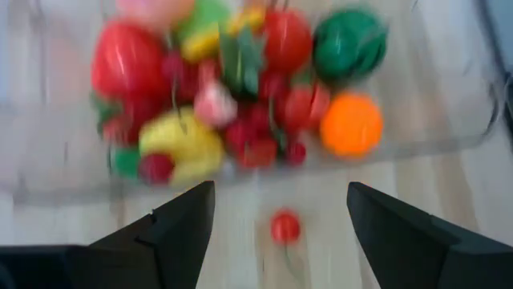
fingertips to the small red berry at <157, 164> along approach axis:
2 inches.
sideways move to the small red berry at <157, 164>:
3 inches left.
